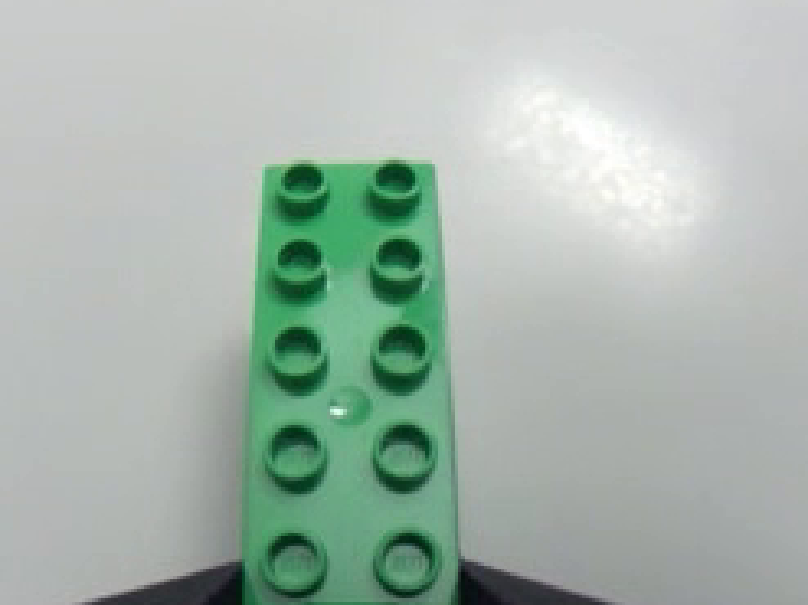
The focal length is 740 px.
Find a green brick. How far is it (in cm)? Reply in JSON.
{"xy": [348, 456], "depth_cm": 10.7}
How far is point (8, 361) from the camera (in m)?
0.17
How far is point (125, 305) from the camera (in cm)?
17.5
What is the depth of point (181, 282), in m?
0.17
